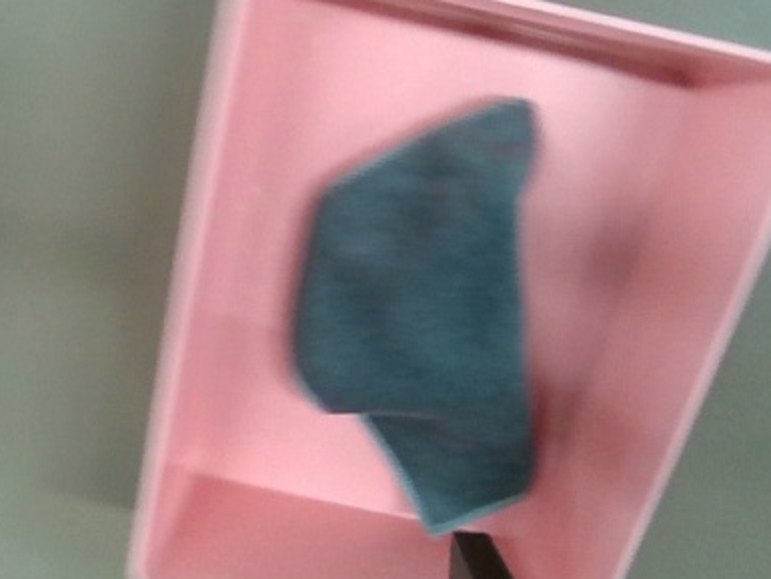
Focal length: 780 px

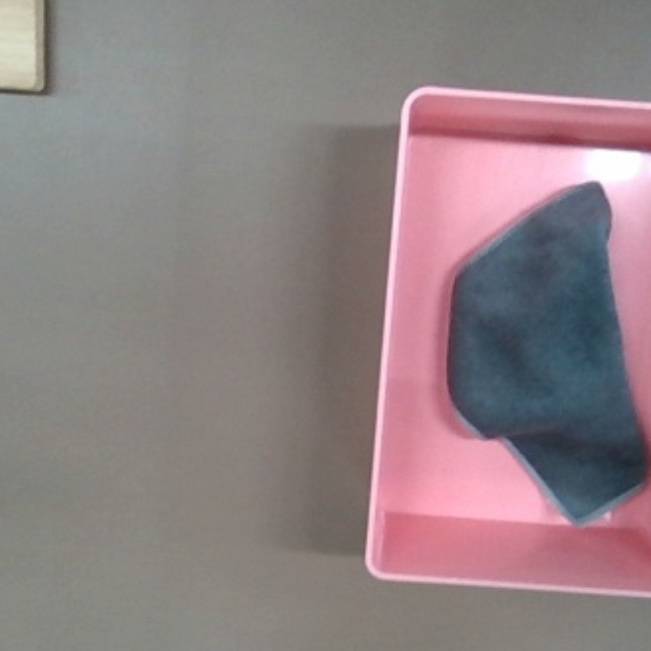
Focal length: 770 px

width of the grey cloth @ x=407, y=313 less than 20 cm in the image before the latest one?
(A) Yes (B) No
A
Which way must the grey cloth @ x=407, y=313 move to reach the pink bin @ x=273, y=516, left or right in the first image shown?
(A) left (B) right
A
